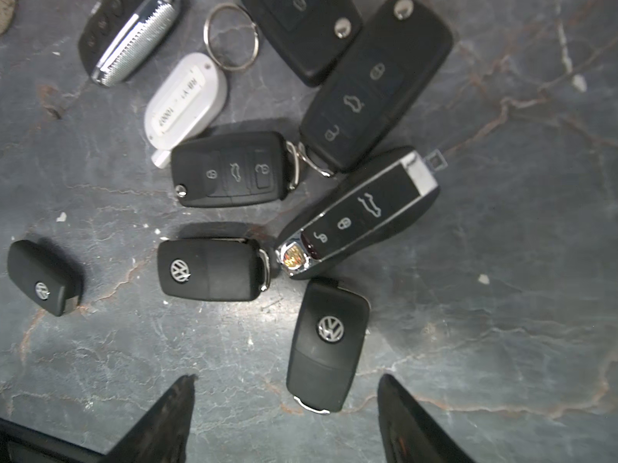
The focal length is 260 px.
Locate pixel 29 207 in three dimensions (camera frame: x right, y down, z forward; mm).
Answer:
(-220, -17, 185)

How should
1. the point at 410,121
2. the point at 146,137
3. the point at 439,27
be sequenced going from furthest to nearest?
the point at 146,137
the point at 410,121
the point at 439,27

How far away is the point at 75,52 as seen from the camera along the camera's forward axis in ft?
0.510

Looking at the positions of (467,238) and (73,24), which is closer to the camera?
(467,238)

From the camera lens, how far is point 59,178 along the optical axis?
17.4cm

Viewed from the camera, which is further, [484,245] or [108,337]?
[108,337]

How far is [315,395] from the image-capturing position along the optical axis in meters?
0.135

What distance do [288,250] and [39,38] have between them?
0.219m

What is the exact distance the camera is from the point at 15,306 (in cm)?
20.6

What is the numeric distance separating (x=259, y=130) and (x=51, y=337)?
0.241 metres

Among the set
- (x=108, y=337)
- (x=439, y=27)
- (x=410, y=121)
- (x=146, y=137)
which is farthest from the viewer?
(x=108, y=337)

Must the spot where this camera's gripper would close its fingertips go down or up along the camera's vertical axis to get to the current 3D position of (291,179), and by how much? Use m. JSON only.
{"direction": "up", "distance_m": 0.074}

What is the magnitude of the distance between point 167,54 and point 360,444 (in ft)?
0.767

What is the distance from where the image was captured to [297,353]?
133 millimetres

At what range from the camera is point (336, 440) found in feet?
0.500

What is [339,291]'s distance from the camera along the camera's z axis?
124 mm

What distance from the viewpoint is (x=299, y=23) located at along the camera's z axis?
0.109 m

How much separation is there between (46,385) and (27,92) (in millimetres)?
227

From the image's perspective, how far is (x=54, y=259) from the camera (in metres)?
0.179

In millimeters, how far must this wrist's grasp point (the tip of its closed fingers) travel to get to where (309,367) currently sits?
40

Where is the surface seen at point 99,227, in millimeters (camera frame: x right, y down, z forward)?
(-148, -3, 171)

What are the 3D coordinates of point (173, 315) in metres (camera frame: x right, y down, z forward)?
(-0.091, 0.052, 0.167)

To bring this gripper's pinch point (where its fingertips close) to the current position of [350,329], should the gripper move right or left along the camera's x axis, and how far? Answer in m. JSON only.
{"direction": "right", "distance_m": 0.027}

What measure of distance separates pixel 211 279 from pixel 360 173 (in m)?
0.091

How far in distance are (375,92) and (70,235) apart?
0.735ft

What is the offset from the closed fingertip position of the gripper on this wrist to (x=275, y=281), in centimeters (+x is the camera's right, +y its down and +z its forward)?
(-1.2, -2.4, 5.2)

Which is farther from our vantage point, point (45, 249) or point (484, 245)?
point (45, 249)
